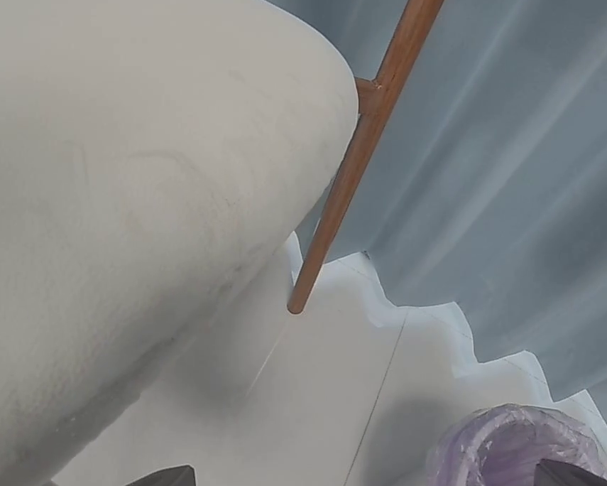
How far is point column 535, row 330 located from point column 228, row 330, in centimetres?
I'd say 52.2 centimetres.
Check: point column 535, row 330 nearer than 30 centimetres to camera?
no
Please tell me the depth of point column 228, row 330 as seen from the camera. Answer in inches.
Maybe 23.0 inches.
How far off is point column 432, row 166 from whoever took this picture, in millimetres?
It's about 558 millimetres away.
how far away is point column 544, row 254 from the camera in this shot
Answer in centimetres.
Maybe 53.0 centimetres.
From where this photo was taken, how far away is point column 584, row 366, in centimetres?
56.7 centimetres.
